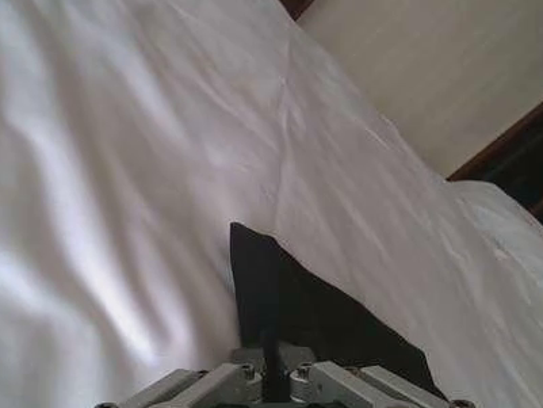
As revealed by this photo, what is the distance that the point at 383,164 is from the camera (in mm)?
907

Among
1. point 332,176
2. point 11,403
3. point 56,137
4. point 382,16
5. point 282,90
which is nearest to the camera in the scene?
point 11,403

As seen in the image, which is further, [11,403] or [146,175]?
[146,175]

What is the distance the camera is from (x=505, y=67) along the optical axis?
3.438 m

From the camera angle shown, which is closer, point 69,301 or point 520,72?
point 69,301

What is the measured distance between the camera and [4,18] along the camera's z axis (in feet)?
1.025

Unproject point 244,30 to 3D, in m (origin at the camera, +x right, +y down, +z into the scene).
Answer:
(-0.040, -0.251, 0.793)

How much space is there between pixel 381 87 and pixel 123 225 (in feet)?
11.200

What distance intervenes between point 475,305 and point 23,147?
2.124 ft

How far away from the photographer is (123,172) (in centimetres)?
29.9

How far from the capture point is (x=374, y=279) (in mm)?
485

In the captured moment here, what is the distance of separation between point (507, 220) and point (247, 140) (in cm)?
129.1

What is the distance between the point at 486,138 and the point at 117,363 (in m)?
3.787

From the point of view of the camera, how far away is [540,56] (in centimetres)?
340.8

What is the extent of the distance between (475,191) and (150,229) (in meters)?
1.627

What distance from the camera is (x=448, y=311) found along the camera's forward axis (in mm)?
602

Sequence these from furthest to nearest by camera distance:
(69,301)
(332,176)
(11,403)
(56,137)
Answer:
1. (332,176)
2. (56,137)
3. (69,301)
4. (11,403)

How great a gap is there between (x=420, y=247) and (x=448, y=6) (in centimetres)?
298.3

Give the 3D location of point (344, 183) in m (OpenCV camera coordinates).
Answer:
(0.084, -0.022, 0.630)

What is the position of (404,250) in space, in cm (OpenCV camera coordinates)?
(15.3, 5.4, 62.7)

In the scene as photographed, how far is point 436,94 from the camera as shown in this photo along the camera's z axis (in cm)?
351.8

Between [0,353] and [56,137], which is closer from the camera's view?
[0,353]

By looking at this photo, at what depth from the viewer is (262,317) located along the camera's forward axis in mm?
278
